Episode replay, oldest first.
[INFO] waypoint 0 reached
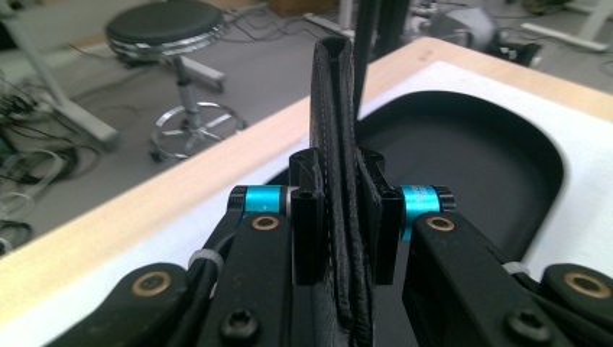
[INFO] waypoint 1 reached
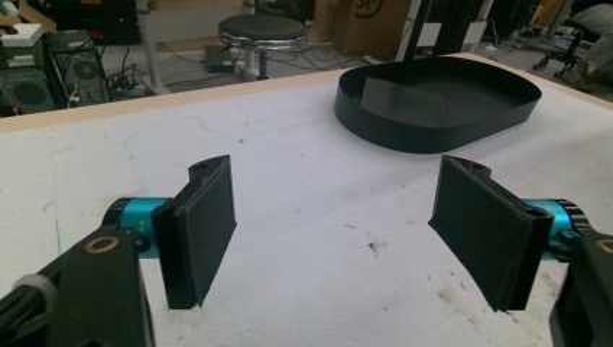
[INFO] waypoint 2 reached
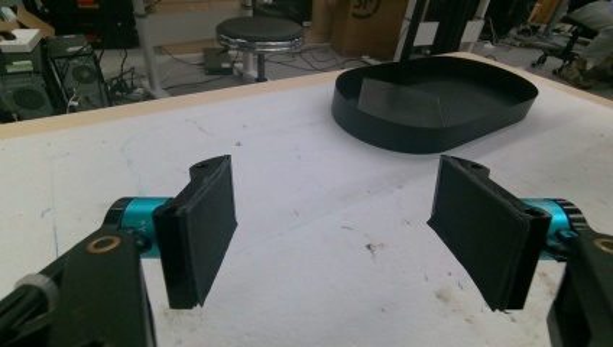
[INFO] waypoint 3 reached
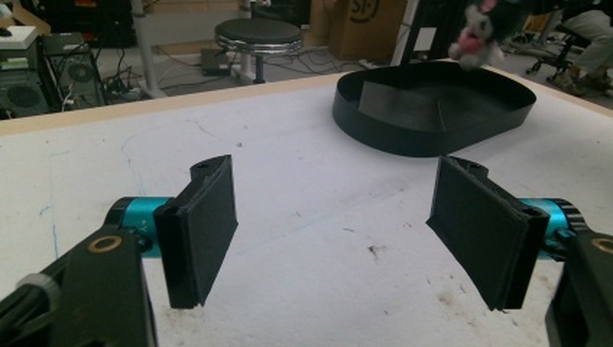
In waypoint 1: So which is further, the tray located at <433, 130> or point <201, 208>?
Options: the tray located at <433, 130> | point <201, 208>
the tray located at <433, 130>
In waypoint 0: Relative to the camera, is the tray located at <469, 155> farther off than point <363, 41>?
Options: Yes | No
Yes
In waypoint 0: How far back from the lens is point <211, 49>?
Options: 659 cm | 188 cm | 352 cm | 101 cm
188 cm
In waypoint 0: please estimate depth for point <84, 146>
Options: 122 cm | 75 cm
122 cm
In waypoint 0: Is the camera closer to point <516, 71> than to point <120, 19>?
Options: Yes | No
Yes
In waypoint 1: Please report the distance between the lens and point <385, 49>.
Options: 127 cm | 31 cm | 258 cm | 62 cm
258 cm
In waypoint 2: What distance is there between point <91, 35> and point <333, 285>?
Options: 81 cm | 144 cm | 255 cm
255 cm
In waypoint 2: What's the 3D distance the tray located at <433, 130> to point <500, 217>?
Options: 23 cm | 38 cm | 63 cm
23 cm
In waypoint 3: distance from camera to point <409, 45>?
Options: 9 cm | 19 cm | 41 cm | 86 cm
41 cm
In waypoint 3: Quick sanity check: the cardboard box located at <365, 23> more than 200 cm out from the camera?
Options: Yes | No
Yes
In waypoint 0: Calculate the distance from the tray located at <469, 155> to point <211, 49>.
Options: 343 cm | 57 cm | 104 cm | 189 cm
189 cm
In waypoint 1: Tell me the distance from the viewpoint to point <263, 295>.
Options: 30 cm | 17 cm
17 cm
